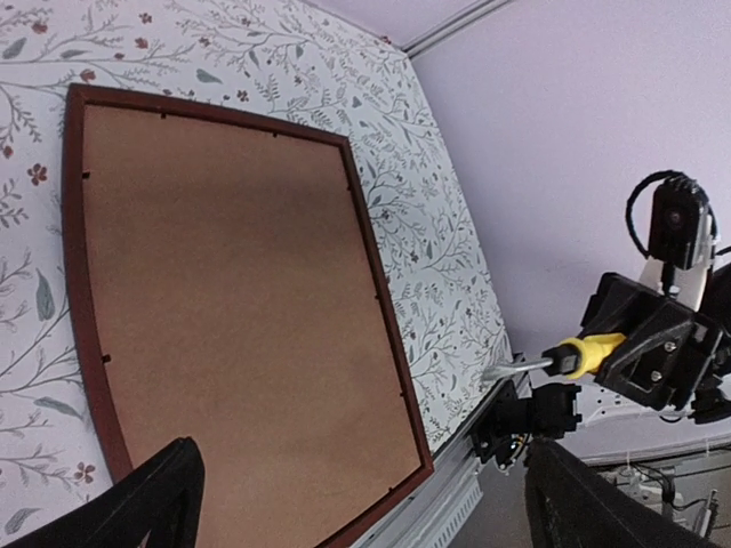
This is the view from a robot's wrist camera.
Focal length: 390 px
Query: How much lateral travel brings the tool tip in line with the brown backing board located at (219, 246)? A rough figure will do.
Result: left by 0.12 meters
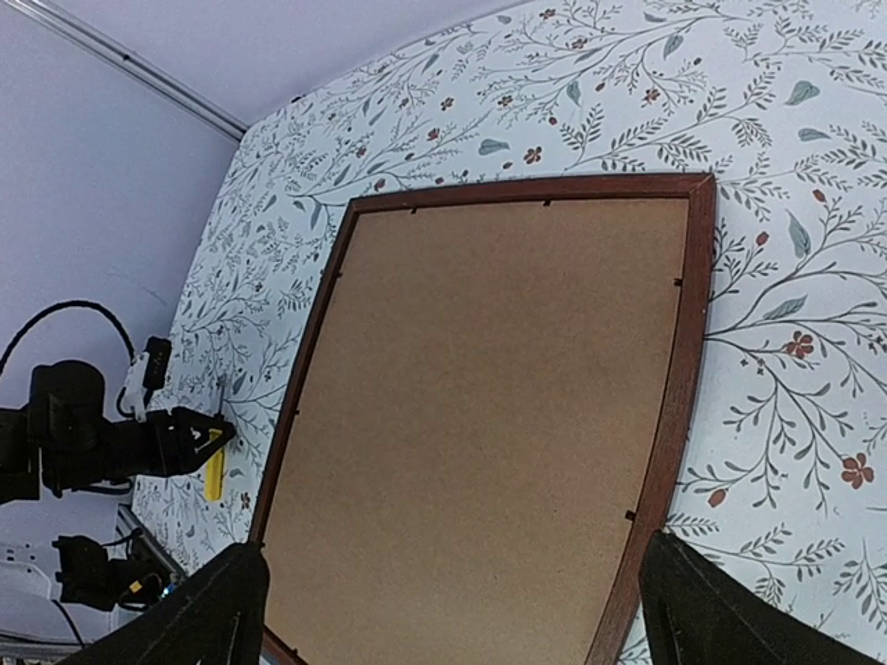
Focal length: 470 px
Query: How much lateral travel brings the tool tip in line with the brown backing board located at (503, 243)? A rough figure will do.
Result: right by 0.04 meters
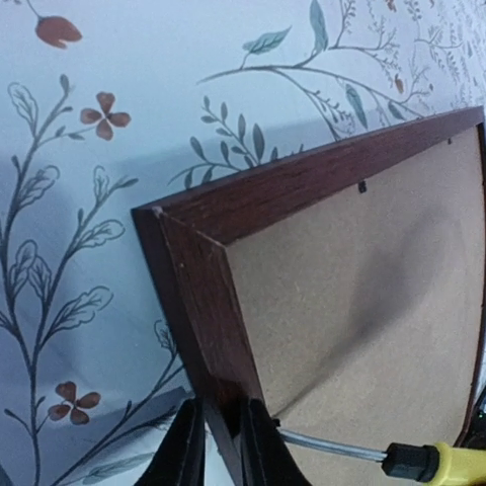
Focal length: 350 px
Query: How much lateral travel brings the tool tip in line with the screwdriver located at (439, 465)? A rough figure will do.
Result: right by 0.08 meters
